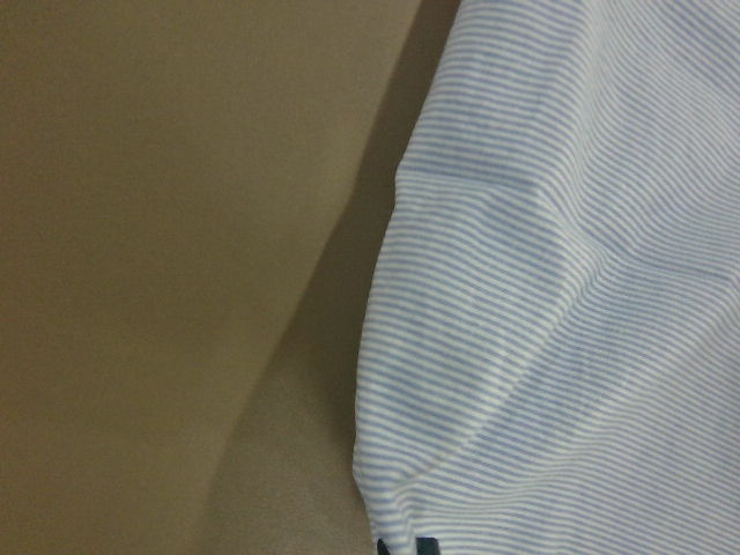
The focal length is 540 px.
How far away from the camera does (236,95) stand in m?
0.165

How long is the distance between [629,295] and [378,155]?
112mm

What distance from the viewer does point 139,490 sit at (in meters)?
0.170

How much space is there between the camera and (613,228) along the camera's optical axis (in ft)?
0.683

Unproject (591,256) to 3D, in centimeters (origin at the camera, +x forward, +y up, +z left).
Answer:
(20.1, 0.9, -8.2)

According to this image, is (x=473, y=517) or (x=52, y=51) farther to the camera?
(x=473, y=517)

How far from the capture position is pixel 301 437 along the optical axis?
183 millimetres

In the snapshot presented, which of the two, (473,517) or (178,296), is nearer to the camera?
(178,296)

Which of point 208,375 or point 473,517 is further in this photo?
point 473,517

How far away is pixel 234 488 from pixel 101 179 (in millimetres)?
106

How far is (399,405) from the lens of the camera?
0.178 meters

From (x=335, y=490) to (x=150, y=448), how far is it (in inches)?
2.50

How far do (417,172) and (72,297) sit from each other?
4.48 inches

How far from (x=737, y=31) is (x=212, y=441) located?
0.830ft

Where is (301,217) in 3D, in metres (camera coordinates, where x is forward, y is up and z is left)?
(0.175, 0.020, 0.023)

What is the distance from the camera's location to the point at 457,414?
0.589 ft

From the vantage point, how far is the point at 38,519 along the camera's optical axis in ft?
0.534

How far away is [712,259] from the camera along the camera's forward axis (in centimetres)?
21.3

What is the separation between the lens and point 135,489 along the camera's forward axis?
0.557ft

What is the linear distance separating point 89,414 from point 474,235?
13.5 centimetres

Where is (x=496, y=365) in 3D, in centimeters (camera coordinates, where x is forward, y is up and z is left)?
(18.4, -2.9, -4.3)
